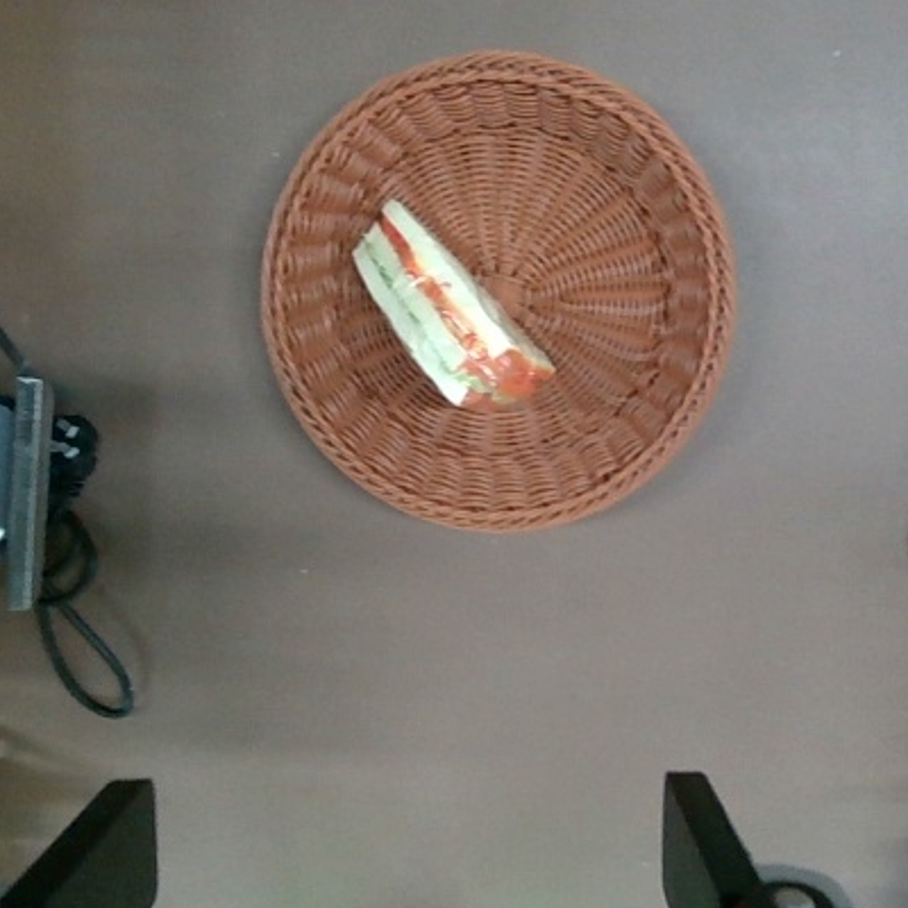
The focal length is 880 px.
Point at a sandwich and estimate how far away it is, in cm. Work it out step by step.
Pixel: (455, 312)
Endpoints: (405, 347), (476, 283)
Span in the image = sqrt((476 - 405)**2 + (347 - 283)**2) = 96 px
Physical span ~ 5.6 cm
Depth = focal length * physical span / span in the image = 880 * 5.6 / 96 = 51.3 cm
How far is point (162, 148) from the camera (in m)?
0.578
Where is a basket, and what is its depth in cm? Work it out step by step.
Pixel: (614, 189)
Endpoints: (497, 53), (497, 530)
Span in the image = 530 - 53 = 477 px
Physical span ~ 29.7 cm
Depth = focal length * physical span / span in the image = 880 * 29.7 / 477 = 54.8 cm
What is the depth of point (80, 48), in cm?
56.4
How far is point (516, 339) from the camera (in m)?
0.511
